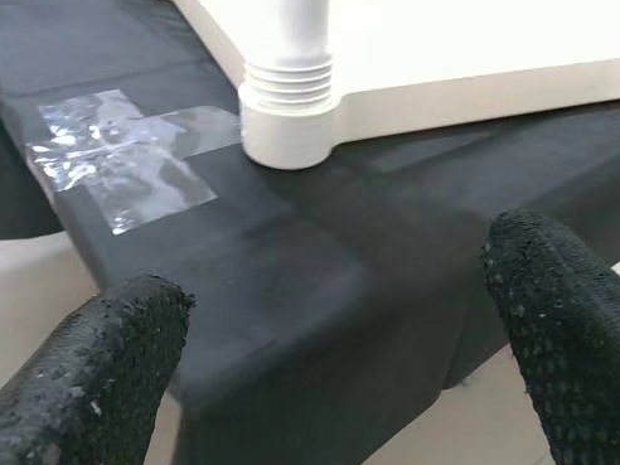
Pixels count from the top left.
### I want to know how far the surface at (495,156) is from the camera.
32 cm

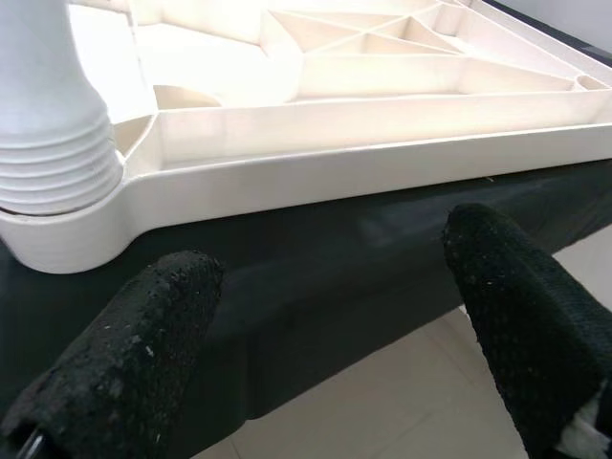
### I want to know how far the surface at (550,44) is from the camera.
45 cm

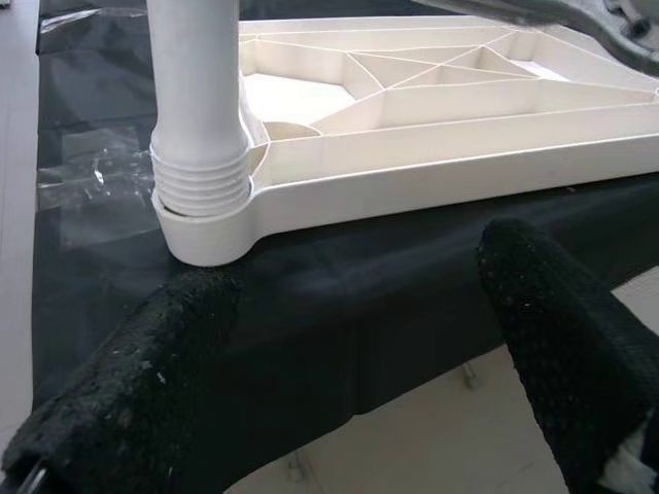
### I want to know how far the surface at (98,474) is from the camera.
5 cm

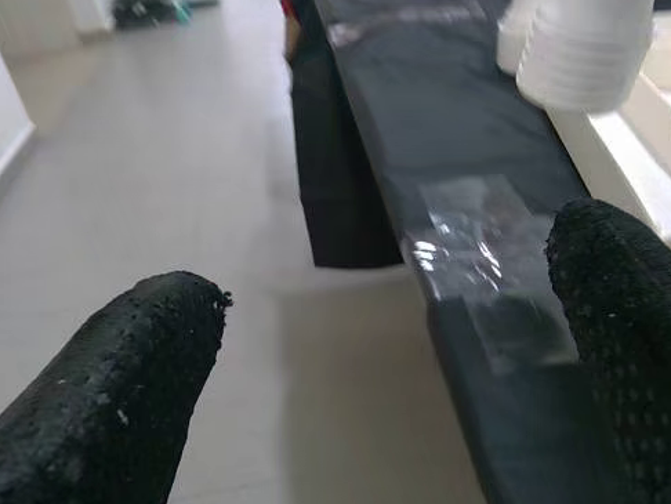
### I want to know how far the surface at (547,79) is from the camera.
25 cm

